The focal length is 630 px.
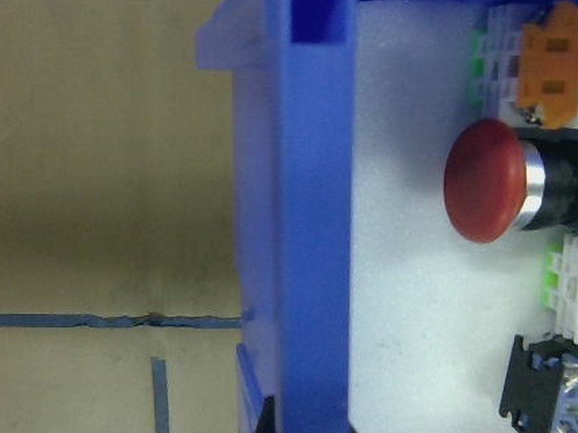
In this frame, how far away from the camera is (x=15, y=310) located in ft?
1.39

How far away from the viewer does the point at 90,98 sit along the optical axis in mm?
388

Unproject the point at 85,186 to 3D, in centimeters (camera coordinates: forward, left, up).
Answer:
(40.2, 13.2, 2.0)

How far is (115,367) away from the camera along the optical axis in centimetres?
43.3

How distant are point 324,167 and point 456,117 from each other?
21.7cm

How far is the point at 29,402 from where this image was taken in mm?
440

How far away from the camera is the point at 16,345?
0.43 meters

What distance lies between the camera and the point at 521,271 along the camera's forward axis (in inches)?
12.84

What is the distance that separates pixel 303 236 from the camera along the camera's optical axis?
105mm

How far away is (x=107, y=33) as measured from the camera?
0.38 m

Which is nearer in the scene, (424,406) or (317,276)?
(317,276)

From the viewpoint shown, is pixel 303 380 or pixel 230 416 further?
pixel 230 416

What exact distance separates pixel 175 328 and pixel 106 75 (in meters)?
0.17

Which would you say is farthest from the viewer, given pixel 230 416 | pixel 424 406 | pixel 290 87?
pixel 230 416

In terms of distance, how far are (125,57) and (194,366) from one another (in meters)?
0.21

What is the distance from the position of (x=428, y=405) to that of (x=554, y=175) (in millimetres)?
141

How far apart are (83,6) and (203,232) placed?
6.25 inches

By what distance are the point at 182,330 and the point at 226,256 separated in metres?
0.06

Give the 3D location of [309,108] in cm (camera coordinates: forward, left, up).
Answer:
(9.9, -0.3, 1.7)

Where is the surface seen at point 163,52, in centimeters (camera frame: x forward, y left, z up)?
(38.1, 7.8, 10.1)

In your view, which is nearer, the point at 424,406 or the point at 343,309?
the point at 343,309

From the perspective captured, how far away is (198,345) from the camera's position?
42.9 cm

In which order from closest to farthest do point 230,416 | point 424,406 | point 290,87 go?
point 290,87 → point 424,406 → point 230,416
